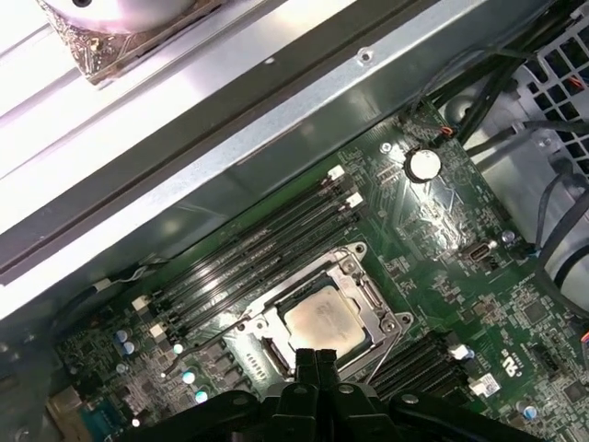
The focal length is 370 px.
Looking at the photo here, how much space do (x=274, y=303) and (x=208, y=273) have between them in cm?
4.8

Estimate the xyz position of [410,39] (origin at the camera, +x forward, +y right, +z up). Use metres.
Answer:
(0.096, 0.031, 0.049)

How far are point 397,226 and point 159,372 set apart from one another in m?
0.19

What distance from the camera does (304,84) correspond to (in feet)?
0.31

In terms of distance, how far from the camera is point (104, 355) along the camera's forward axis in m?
0.24

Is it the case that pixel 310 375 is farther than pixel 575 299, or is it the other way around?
pixel 575 299

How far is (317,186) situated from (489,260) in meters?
0.12

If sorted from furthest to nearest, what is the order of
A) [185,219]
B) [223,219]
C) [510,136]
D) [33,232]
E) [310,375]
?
[510,136]
[223,219]
[185,219]
[310,375]
[33,232]

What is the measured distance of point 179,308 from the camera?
23.9 centimetres

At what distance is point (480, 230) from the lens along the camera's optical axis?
24.3 centimetres

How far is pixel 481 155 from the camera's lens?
0.849 feet

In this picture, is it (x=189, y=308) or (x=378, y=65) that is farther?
(x=189, y=308)

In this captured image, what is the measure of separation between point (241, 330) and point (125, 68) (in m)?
0.21

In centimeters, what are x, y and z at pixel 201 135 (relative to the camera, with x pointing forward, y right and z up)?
(9.5, -2.4, 2.3)

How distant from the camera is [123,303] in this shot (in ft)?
0.80

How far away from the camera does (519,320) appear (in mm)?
241

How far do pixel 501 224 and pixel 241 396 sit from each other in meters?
0.21

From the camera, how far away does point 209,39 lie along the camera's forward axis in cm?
27.3

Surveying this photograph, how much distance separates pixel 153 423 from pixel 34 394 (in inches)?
3.23

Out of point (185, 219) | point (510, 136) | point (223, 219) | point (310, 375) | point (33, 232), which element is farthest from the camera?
point (510, 136)

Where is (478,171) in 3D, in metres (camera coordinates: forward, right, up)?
(0.244, 0.125, 0.036)

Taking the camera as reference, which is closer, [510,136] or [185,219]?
[185,219]

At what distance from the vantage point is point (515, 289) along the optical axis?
241 mm
